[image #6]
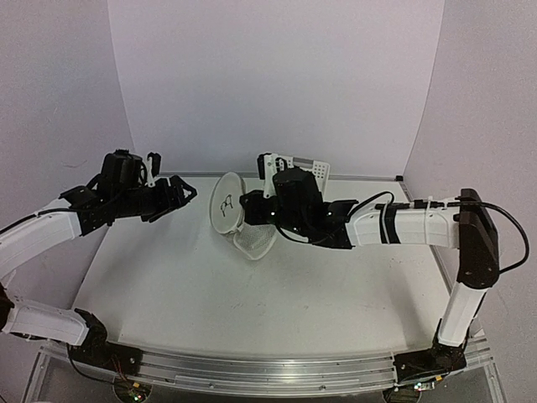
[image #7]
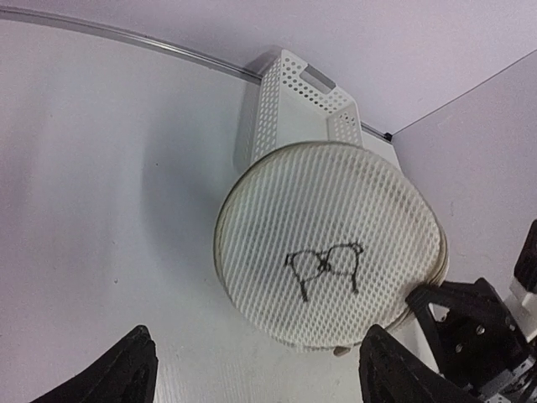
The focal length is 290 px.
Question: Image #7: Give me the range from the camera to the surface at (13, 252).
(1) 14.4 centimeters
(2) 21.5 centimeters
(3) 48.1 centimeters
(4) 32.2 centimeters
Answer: 2

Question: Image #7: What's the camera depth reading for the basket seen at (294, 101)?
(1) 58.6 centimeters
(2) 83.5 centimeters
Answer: 1

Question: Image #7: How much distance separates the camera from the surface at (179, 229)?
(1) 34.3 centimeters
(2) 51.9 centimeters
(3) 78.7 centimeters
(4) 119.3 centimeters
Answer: 1

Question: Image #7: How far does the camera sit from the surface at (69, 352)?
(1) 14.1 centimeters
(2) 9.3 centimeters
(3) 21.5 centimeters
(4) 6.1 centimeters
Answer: 3

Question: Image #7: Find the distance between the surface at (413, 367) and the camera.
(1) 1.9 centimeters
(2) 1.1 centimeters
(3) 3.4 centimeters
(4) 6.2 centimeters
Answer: 4

